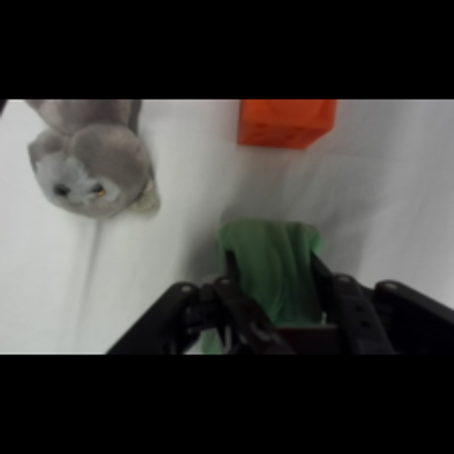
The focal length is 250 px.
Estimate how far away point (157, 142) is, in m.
0.20
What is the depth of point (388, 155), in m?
0.20
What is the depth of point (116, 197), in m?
0.17
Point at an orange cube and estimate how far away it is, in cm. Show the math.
Location: (276, 124)
Opposite edges: (240, 124), (333, 124)
Size in pixels = 333 - 240 = 93 px
Physical size ≈ 5.7 cm
Distance = focal length × physical size / size in pixels = 250 × 5.7 / 93 = 15.3 cm
